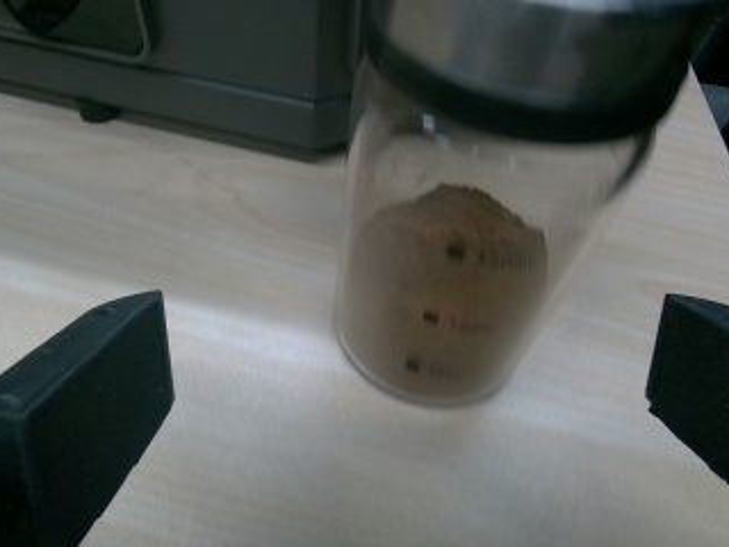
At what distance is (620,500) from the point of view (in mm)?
140

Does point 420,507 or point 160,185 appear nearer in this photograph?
point 420,507

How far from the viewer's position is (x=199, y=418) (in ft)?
0.470

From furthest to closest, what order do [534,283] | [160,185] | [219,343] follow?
[160,185], [219,343], [534,283]

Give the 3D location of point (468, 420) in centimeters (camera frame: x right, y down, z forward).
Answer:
(3.2, 4.5, 15.1)

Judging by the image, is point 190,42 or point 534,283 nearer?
point 534,283

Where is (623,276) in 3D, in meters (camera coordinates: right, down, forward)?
(0.103, 0.001, 0.197)

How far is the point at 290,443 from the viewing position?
0.141m

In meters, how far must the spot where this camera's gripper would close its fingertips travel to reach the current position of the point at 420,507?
0.061

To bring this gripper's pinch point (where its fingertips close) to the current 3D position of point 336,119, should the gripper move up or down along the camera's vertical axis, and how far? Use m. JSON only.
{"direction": "up", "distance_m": 0.071}

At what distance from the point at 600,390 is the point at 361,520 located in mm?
89

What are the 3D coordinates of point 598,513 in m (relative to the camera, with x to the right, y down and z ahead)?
(0.065, 0.067, 0.138)

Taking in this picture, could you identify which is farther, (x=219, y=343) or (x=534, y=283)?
(x=219, y=343)

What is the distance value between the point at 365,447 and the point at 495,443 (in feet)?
0.128

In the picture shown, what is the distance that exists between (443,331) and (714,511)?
9.7 cm

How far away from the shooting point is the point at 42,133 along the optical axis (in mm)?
215

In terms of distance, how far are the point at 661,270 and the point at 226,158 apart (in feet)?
0.621

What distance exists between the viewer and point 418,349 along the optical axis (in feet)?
0.441

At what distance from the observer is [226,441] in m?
0.140

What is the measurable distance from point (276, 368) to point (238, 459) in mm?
30

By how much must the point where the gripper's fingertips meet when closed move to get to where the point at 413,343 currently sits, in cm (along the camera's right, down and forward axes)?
(0.5, 1.2, 2.1)

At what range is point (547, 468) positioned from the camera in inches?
5.68

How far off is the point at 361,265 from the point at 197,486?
73 mm

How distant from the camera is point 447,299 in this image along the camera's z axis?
12.0 cm

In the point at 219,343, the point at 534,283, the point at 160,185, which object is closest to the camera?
the point at 534,283

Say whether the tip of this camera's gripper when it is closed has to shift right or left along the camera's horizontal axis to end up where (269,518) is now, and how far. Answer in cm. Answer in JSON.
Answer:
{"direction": "left", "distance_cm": 3.3}

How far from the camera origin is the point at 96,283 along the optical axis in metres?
0.168
